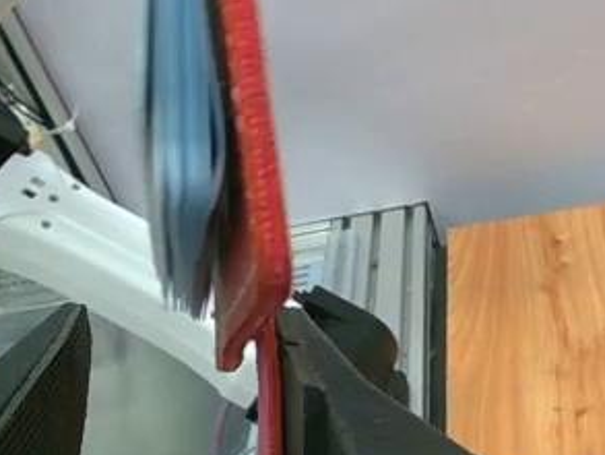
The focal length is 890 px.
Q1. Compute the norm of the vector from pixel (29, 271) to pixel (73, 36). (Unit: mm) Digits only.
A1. 320

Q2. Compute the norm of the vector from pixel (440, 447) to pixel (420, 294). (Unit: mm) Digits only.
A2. 651

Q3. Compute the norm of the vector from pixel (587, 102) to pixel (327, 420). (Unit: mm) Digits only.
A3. 694

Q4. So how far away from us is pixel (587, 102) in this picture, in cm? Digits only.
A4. 74.0

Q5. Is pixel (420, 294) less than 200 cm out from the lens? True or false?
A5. true

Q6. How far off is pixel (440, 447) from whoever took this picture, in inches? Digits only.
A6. 3.5

